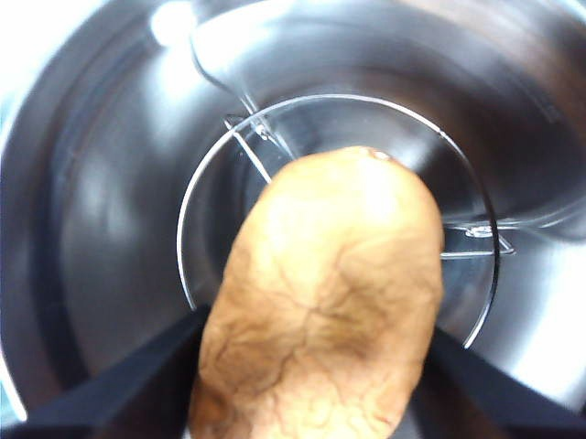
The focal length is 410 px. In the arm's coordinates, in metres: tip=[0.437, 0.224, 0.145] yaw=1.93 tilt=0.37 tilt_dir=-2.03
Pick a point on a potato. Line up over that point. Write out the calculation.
Potato: pixel (320, 303)
Spot straight below the gripper: (303, 317)
Offset right in the picture: about 0.013 m
Offset up in the picture: about 0.018 m
Picture right, in the arm's axes = (cos(yaw), sin(yaw)) = (cos(1.93), sin(1.93)) = (-0.352, 0.936)
Picture up, in the arm's axes = (-sin(yaw), cos(yaw)) = (-0.936, -0.352)
Move = offset right * picture right + offset up * picture up = 0.013 * (-0.352, 0.936) + 0.018 * (-0.936, -0.352) = (-0.021, 0.006) m
Goal = tip + move = (0.437, 0.224) + (-0.021, 0.006) = (0.416, 0.230) m
Length of the move = sqrt((-0.021)^2 + 0.006^2) = 0.022 m
Already lined up (within 0.02 m)? 0.022 >= 0.02, so no
